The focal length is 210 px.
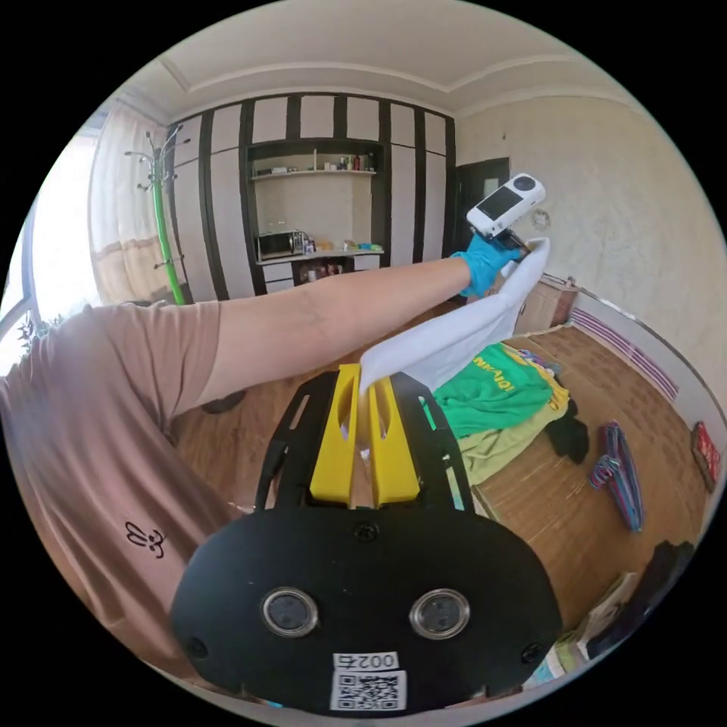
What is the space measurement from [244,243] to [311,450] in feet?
10.320

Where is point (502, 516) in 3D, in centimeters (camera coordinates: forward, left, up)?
(41.1, -36.4, -39.2)

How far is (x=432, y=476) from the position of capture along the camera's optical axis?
0.064 meters

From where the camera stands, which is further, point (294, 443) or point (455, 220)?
point (455, 220)

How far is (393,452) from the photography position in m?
0.073

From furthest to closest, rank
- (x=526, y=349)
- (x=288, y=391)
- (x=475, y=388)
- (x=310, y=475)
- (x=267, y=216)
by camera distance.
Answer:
1. (x=267, y=216)
2. (x=288, y=391)
3. (x=526, y=349)
4. (x=475, y=388)
5. (x=310, y=475)

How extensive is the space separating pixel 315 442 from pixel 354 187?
3878mm

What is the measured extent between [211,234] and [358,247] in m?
2.230

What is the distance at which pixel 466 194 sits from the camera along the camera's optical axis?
8.277ft

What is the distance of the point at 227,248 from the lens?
218.5 cm

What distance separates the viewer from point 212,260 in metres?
2.170

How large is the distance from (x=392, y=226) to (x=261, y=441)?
3125mm

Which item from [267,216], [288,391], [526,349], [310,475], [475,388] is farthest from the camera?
[267,216]

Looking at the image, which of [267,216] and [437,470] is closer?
[437,470]

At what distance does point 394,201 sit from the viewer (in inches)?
96.74

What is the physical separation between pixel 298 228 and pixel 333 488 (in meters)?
3.746

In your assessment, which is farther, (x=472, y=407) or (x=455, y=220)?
(x=455, y=220)

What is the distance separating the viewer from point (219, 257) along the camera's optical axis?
2.186m

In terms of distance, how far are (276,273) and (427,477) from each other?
129.56 inches

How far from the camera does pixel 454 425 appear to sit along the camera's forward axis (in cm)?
60.3

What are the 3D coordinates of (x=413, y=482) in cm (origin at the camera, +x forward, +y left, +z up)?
(6.3, -1.6, -3.7)

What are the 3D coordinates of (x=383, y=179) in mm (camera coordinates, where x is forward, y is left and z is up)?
(2303, -258, 2686)

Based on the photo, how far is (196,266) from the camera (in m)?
2.076
